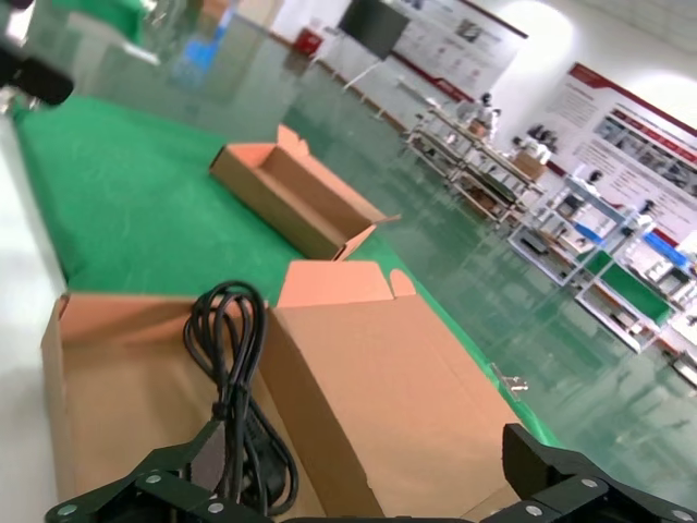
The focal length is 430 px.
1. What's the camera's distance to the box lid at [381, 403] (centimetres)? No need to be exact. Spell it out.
thirty-eight centimetres
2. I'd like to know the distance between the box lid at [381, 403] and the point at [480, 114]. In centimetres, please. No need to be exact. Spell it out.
five hundred ninety-two centimetres
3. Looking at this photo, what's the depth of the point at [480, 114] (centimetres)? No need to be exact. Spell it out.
five hundred sixty-five centimetres
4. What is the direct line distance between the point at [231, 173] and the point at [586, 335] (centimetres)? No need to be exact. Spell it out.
four hundred fourteen centimetres
